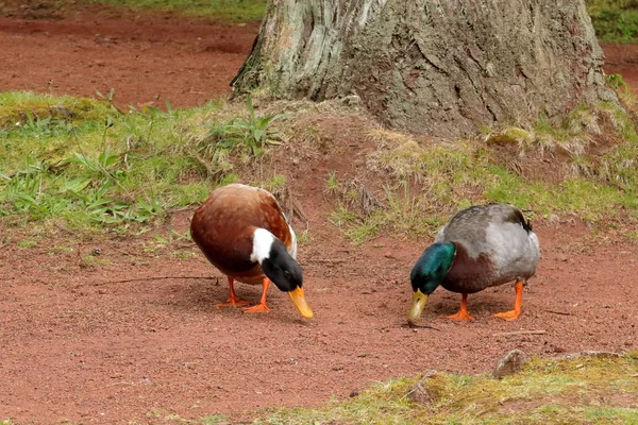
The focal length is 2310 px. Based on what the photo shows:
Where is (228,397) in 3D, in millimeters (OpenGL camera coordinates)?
(-395, -805, -10008)

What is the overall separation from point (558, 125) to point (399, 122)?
1.47 meters

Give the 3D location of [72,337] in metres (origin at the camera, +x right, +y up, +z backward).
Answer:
(-1.30, -0.66, -12.16)

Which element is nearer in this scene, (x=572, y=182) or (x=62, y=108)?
(x=572, y=182)

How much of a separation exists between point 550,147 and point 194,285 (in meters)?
4.39

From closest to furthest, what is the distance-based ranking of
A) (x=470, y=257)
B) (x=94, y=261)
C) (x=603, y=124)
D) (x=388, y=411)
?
1. (x=388, y=411)
2. (x=470, y=257)
3. (x=94, y=261)
4. (x=603, y=124)

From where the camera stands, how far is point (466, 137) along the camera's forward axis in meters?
18.1

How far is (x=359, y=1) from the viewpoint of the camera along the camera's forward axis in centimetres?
1792

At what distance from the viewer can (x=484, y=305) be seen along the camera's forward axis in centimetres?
1418

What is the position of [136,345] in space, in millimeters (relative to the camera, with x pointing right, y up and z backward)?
(-927, -678, -11719)

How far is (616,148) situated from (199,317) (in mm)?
6438

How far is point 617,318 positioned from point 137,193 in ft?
17.9

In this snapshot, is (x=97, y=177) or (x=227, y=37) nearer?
(x=97, y=177)

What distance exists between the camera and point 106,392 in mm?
10117

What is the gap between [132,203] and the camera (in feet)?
56.9

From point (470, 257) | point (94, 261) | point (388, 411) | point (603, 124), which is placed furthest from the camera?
point (603, 124)

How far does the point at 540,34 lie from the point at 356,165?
7.07 feet

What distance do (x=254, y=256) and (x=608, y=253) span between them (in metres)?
4.16

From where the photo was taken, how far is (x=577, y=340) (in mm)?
12023

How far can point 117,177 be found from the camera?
58.1ft

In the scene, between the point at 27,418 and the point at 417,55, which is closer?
the point at 27,418

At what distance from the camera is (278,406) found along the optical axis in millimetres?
9586

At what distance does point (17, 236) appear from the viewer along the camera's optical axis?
16.5 meters
